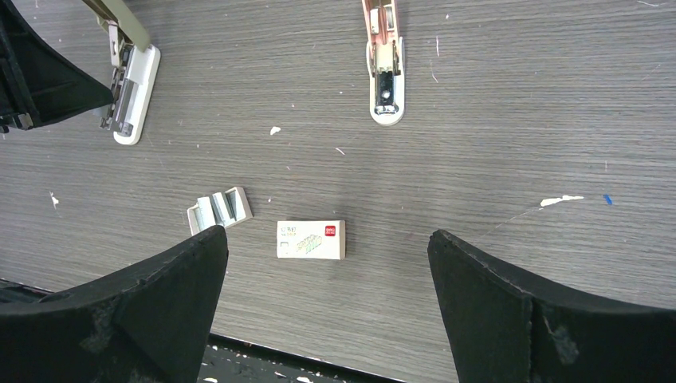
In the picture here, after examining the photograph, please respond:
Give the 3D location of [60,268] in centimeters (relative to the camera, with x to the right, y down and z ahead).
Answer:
(-30.2, 8.0, 37.5)

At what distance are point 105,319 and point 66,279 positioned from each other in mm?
395

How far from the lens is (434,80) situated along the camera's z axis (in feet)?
0.90

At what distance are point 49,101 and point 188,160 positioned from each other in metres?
0.11

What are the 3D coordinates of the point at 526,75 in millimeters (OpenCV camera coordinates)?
(143, -90, 254)

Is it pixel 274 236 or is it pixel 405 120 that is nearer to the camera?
pixel 405 120

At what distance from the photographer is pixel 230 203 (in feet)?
1.01

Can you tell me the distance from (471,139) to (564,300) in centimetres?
20.9

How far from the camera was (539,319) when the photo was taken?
2.77 inches

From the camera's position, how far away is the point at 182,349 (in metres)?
0.11

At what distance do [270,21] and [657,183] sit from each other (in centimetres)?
32.7

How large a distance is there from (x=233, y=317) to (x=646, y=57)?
14.79 inches

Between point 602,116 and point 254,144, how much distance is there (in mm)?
272

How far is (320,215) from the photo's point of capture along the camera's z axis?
293 millimetres

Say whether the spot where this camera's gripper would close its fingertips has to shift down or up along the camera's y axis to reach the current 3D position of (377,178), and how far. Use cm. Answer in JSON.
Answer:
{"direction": "up", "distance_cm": 3.2}

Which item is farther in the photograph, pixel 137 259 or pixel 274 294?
pixel 137 259

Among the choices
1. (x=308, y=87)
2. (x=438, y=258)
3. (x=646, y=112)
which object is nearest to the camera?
(x=438, y=258)

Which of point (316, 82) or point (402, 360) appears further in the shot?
point (316, 82)

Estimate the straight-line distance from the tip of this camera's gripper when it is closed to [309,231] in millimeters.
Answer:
129

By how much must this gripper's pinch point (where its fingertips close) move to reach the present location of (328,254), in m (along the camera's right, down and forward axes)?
(-0.002, 0.028, 0.122)

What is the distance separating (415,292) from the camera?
267 millimetres

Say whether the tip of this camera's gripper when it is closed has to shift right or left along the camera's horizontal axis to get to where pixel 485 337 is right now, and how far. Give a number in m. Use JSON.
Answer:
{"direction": "right", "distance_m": 0.045}

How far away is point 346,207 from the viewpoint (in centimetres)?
28.7

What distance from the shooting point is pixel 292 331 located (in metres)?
0.29

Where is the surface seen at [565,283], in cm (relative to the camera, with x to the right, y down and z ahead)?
(16.2, 6.1, 23.9)

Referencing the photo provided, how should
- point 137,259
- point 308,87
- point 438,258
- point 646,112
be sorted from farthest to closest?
1. point 137,259
2. point 308,87
3. point 646,112
4. point 438,258

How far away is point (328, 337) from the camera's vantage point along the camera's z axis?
285 mm
